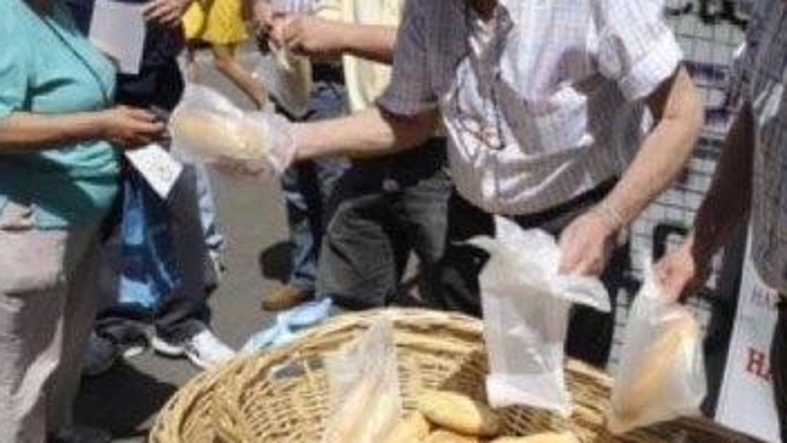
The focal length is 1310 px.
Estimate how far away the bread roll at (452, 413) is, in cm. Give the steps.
Edges: (416, 400), (498, 425)
True size: about 12.2 cm
Size in pixels = sqrt((498 - 416)^2 + (425 - 400)^2) = 86 px
Distance from the camera = focal length * true size / size in pixels = 1310 * 12.2 / 86 = 185.8 cm
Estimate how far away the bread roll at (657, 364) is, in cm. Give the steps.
Edges: (670, 310), (670, 420)
True size: about 13.8 cm
Size in pixels = 420 - 310 = 110 px
Distance from the camera = focal length * true size / size in pixels = 1310 * 13.8 / 110 = 164.3 cm
